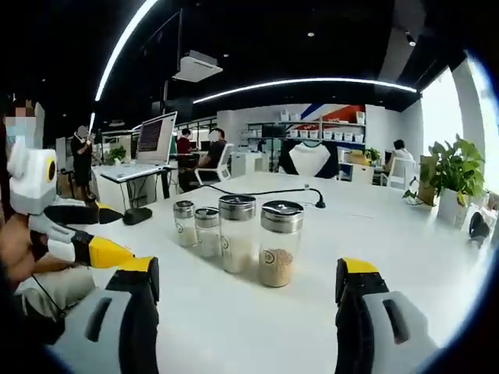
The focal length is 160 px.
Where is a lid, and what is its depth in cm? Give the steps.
Location: (281, 216)
Edges: (261, 216), (302, 216)
Span in pixels = 302 - 261 = 41 px
Physical span ~ 5.2 cm
Distance from the camera = focal length * physical span / span in pixels = 160 * 5.2 / 41 = 20.3 cm
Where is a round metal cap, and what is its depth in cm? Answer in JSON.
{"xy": [207, 216], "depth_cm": 26.3}
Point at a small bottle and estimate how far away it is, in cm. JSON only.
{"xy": [182, 208], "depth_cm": 29.2}
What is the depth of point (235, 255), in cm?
23.5
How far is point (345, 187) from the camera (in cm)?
83.4
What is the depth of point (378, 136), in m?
3.515
